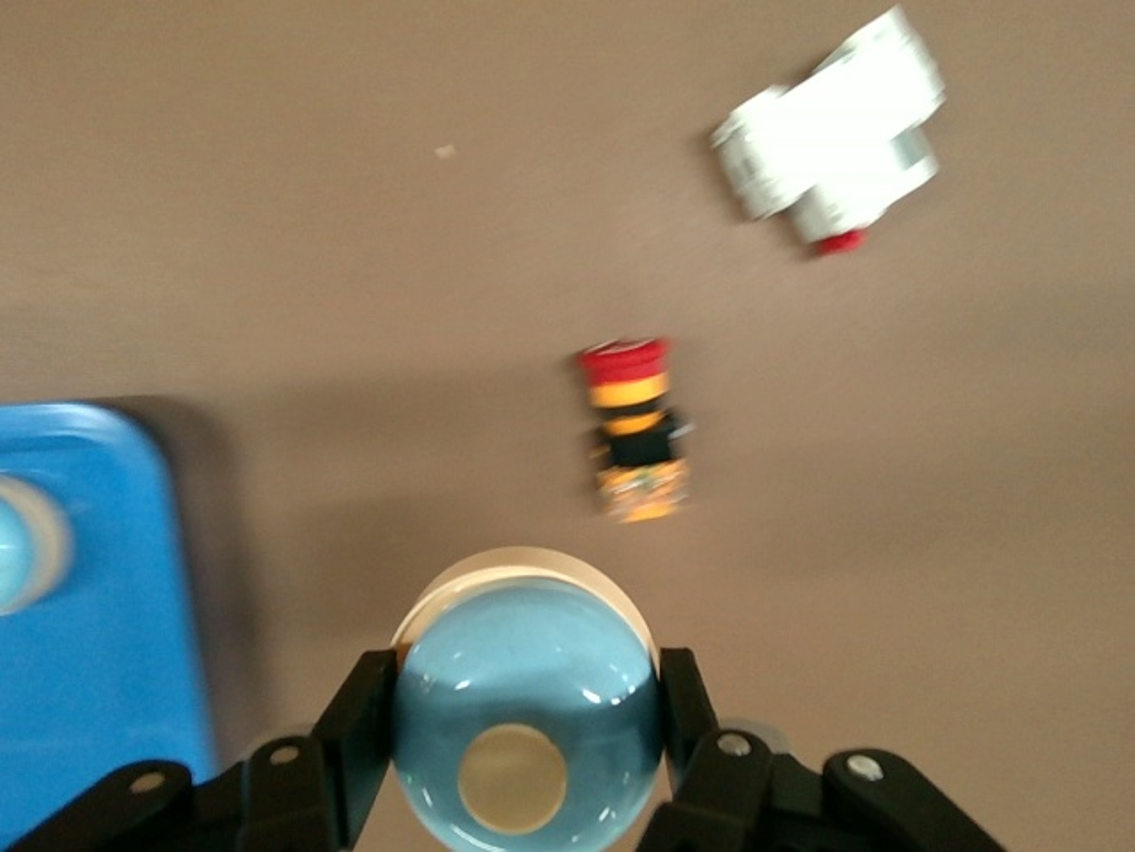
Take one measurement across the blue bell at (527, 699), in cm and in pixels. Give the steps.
Actual span ≈ 5.4 cm
Edges: (392, 699), (660, 699)
Span in the image = 660 − 392 = 268 px
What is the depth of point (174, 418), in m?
0.313
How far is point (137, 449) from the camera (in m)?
0.282
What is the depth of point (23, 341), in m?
0.304
